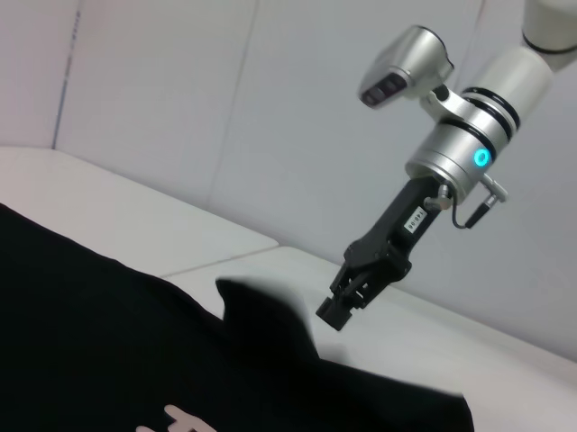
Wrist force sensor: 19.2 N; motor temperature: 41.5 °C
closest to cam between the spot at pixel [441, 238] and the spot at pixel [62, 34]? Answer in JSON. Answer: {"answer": "spot at pixel [441, 238]"}
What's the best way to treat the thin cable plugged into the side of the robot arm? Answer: Keep it slack and hold it by its connector rather than tugging on the wire.
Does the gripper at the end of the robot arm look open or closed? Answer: It looks closed.
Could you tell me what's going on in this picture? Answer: A white and silver robot arm with a black gripper reaches down from the upper right in front of pale wall panels, with a large black shape across the foreground.
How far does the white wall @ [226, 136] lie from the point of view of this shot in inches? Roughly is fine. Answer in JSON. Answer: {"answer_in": 37}
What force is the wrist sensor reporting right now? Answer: 19.2 N
